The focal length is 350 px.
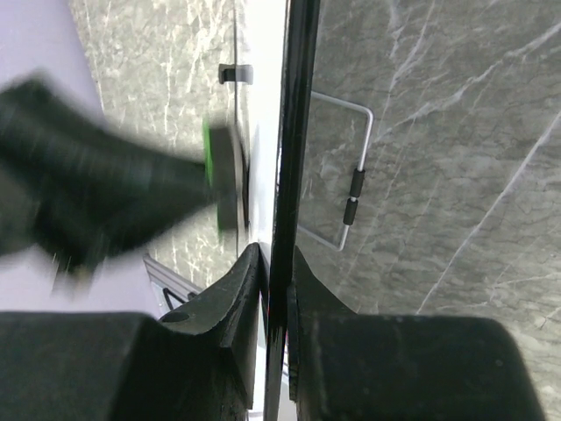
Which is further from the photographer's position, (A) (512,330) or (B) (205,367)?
(A) (512,330)

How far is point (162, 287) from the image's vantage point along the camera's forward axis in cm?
81.0

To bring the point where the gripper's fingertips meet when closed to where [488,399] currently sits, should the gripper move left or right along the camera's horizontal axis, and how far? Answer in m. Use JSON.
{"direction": "right", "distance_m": 0.023}

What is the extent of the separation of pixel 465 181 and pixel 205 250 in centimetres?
44.1

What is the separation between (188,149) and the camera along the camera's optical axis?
1.645 ft

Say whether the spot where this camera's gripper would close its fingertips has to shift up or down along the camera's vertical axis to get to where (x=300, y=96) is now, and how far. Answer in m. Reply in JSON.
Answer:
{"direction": "up", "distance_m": 0.045}

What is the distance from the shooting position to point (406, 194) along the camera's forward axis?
292mm

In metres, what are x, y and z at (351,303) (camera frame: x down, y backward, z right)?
(0.108, -0.391, 0.072)

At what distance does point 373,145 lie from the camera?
0.295 m

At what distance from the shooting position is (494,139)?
231 millimetres

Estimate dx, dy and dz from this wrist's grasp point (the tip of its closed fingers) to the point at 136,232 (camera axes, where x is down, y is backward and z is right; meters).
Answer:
(-0.005, -0.047, -0.081)

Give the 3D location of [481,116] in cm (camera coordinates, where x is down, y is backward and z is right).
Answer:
(-6.3, -23.1, 13.2)

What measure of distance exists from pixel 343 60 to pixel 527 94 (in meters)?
0.136

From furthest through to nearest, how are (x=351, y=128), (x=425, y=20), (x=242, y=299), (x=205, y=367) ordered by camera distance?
(x=351, y=128), (x=425, y=20), (x=242, y=299), (x=205, y=367)

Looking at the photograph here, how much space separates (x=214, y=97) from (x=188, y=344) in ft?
1.342

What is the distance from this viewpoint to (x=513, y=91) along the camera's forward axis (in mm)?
214

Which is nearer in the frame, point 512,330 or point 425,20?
point 425,20

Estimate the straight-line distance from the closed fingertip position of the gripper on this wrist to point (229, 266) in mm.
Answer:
423

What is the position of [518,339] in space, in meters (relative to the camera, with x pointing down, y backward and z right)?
(0.105, -0.273, 0.185)

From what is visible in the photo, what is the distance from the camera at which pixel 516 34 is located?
0.203m

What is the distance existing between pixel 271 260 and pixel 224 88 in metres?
0.339

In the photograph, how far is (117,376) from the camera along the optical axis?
0.100 ft

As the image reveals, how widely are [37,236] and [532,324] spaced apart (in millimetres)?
332

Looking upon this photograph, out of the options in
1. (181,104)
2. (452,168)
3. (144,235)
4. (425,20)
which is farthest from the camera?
(181,104)

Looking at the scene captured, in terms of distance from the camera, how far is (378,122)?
28.4 cm

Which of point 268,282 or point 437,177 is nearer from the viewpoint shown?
point 268,282

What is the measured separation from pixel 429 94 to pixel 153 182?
19.9cm
